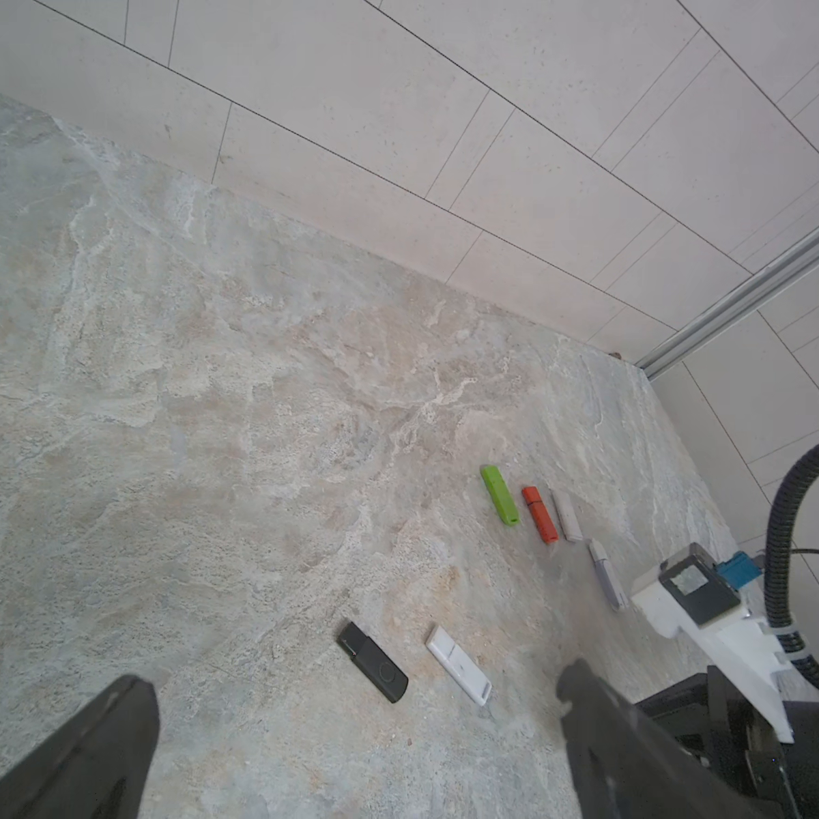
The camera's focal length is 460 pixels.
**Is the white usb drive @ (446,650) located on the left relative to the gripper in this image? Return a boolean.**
false

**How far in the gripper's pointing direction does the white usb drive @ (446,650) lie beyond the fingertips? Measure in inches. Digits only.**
6.2

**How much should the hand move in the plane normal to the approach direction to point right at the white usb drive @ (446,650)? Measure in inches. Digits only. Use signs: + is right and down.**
(2.3, 7.3)

